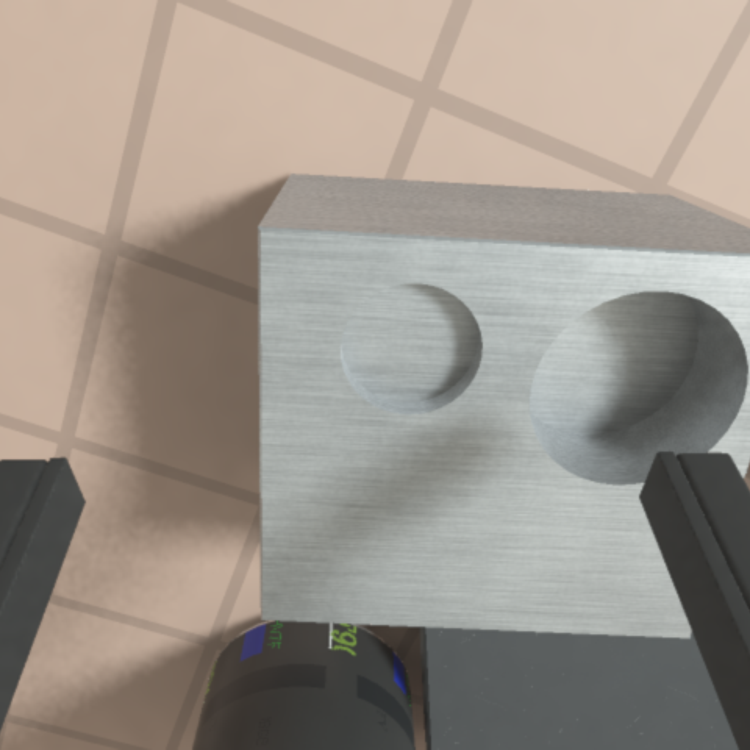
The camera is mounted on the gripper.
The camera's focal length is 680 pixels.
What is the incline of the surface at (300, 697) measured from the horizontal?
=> ~90 deg.
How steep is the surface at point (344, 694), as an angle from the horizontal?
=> ~90 deg.
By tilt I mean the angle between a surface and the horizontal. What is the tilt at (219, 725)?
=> ~90 deg.
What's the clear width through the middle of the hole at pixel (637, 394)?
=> ~3.8 cm.
